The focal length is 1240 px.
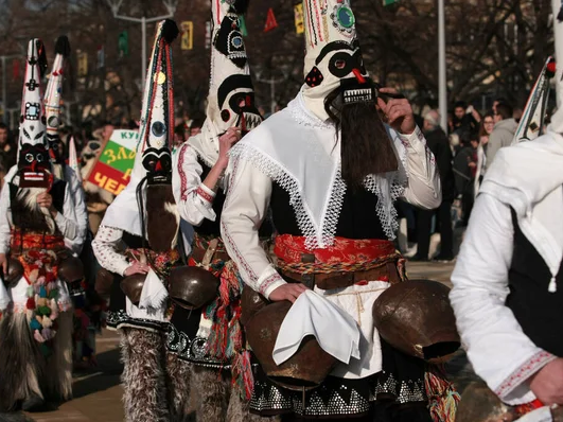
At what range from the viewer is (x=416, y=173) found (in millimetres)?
5204

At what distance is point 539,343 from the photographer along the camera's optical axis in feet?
10.6

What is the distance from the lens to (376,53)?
1210 inches

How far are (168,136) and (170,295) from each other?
57.9 inches

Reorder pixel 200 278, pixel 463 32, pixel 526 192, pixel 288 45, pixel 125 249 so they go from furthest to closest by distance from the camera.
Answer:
pixel 288 45
pixel 463 32
pixel 125 249
pixel 200 278
pixel 526 192

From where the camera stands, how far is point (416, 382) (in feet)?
15.8

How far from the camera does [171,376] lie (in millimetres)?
7101

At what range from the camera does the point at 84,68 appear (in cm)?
4857

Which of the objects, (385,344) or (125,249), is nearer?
(385,344)

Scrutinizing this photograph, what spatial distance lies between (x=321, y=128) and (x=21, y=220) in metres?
4.20

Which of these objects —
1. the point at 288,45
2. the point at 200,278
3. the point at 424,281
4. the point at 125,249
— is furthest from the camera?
the point at 288,45

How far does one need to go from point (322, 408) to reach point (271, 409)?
210mm

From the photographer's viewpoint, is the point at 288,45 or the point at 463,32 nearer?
the point at 463,32

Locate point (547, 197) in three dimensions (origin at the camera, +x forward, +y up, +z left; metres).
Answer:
(3.23, 0.03, -0.69)

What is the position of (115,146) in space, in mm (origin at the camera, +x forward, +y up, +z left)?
(12525, 646, 1677)

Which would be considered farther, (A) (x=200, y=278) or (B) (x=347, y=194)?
(A) (x=200, y=278)

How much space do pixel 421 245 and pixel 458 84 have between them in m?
12.4

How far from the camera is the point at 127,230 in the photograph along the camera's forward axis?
754 centimetres

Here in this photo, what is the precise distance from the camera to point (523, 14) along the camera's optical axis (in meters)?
29.2

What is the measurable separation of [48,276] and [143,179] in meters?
1.60

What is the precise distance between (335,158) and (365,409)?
1.02 meters

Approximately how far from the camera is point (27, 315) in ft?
28.4

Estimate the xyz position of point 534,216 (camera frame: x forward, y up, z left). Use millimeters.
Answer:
(3227, -15, -659)
